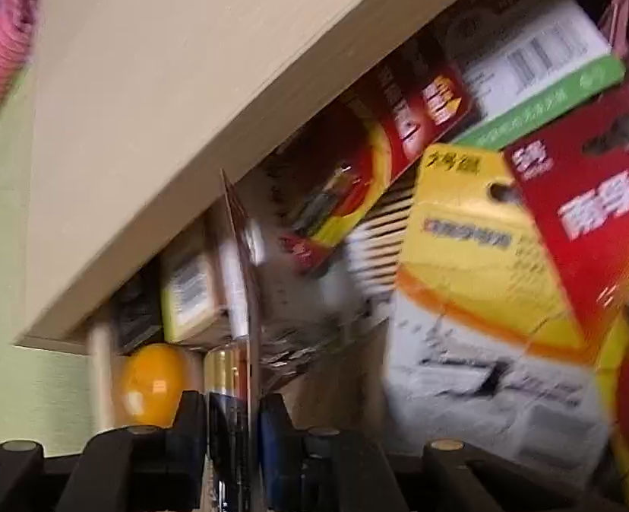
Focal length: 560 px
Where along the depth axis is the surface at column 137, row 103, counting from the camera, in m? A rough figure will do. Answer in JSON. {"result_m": 0.22}
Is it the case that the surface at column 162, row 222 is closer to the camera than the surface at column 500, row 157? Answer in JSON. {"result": false}
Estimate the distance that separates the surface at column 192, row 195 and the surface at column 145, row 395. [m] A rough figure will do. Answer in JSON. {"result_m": 0.12}
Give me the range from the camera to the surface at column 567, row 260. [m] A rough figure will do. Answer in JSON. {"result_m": 0.15}
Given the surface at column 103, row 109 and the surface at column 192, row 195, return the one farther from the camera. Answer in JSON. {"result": "surface at column 103, row 109"}
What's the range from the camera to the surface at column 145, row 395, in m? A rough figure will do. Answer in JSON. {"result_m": 0.27}
